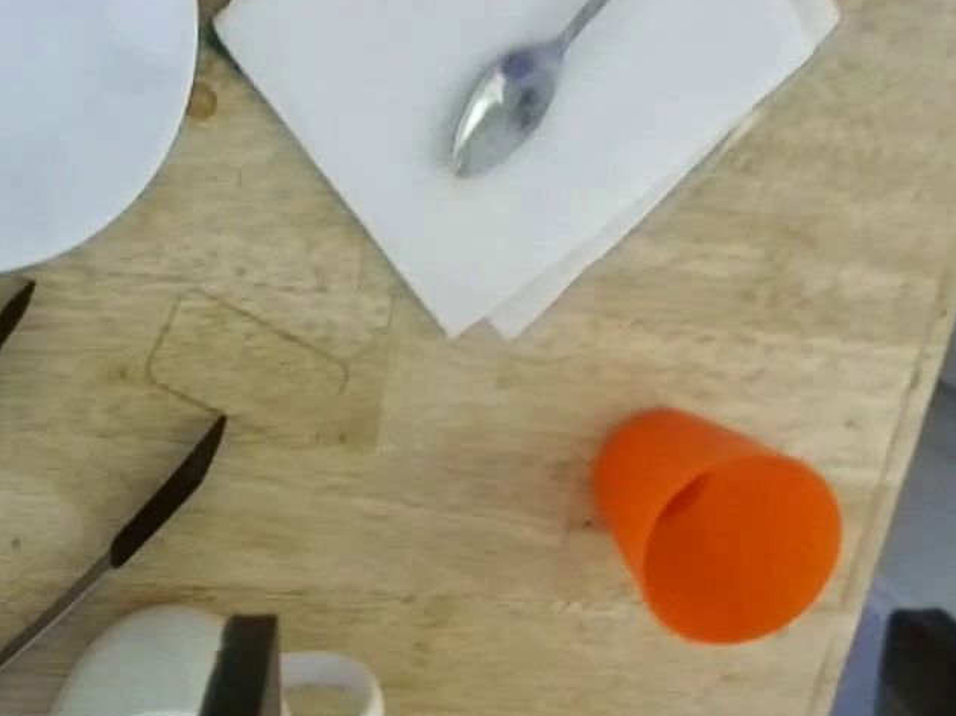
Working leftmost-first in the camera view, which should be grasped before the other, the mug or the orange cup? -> the mug
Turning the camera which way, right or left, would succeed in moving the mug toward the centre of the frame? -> left
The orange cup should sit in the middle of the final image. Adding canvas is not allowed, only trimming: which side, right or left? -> left
